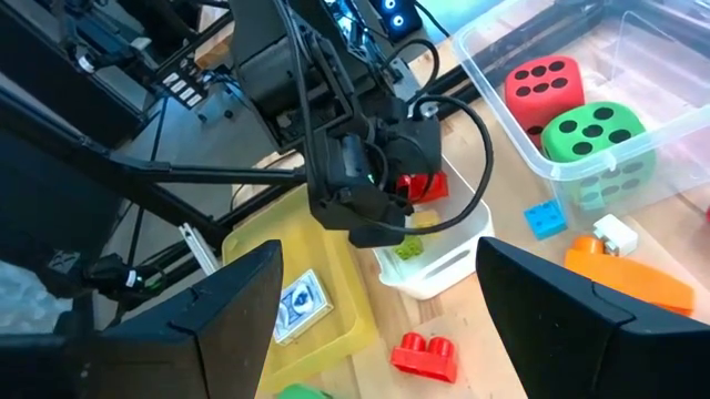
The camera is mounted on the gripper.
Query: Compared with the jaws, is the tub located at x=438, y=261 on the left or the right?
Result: Right
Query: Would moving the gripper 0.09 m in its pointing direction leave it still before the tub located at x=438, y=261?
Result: Yes
